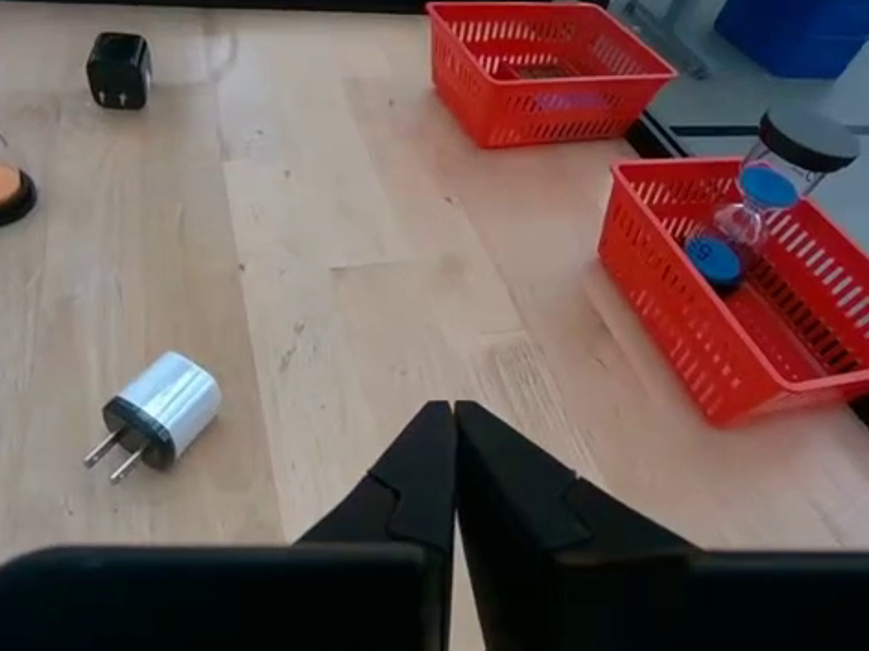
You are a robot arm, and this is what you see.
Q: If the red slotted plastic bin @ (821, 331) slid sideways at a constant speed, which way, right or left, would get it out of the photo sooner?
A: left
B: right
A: B
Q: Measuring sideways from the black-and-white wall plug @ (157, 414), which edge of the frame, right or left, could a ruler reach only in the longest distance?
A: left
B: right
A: B
